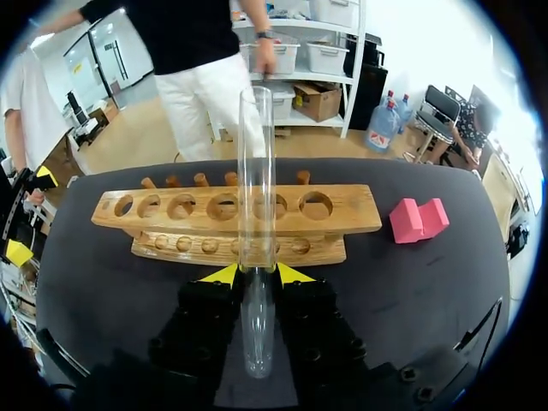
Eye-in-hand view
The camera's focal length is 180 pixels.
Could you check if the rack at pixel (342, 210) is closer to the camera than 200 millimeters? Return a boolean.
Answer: true
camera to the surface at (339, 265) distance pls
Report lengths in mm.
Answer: The surface at (339, 265) sits about 167 millimeters away.
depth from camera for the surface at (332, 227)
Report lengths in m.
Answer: Around 0.101 meters.
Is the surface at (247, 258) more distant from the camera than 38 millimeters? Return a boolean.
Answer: true
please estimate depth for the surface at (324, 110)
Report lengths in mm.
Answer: About 1293 millimeters from the camera.
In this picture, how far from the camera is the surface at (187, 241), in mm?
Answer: It's about 176 millimeters away.
